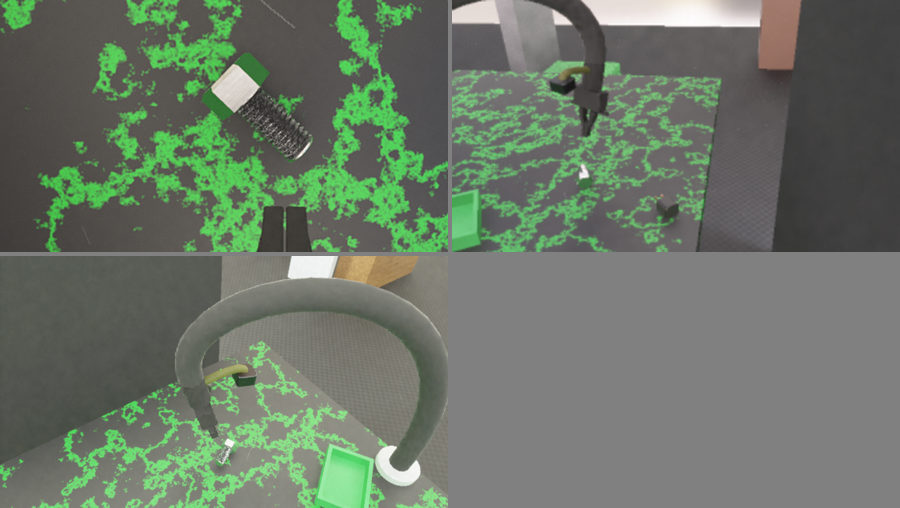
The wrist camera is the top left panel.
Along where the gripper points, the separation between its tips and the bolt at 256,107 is 8.3 centimetres.
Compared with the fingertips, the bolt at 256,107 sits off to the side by 1.5 centimetres left.
